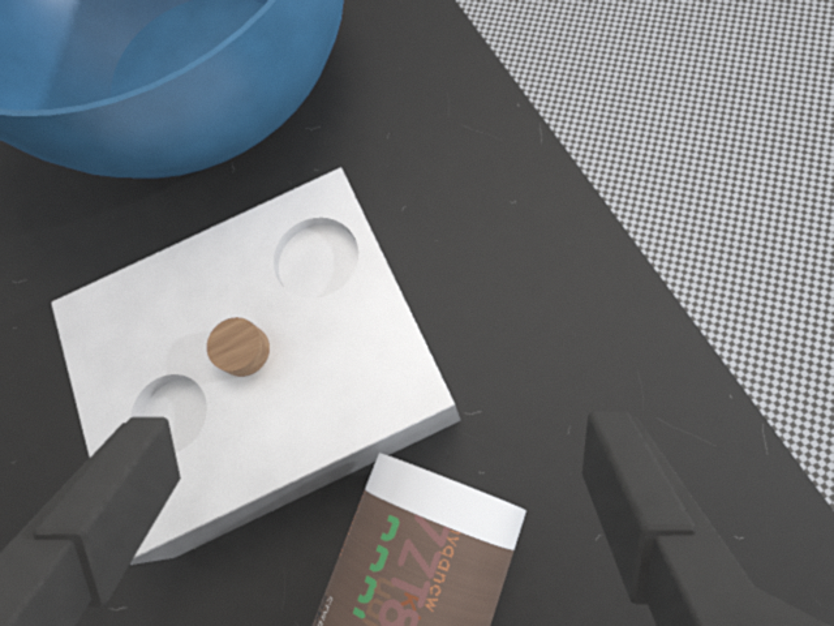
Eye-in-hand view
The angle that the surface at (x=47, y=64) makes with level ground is 52°.
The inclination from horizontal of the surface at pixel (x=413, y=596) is 6°.
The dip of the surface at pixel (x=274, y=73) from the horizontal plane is 84°.
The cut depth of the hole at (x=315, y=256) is 7 millimeters.
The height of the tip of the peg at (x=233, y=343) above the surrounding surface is 12 millimeters.
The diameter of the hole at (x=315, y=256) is 39 millimeters.
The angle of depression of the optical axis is 71°.
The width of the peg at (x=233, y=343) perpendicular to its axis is 23 millimeters.
